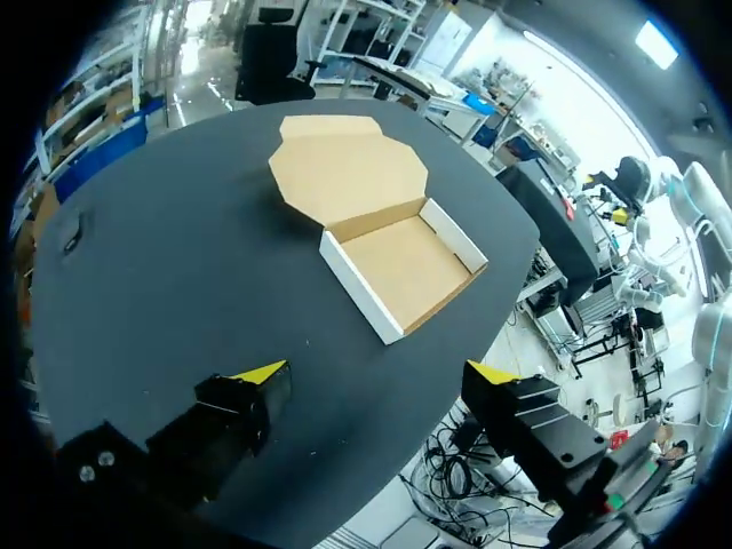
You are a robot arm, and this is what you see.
Between the box located at (403, 267) and the point at (571, 332), the one closer to the camera is the box located at (403, 267).
The real-world distance between the point at (498, 146) and the box located at (403, 267) is approximately 400 cm.
The estimated distance from the point at (352, 434) to the point at (571, 332) is 177 cm.
From the lens, the point at (479, 462) is about 74 cm away.
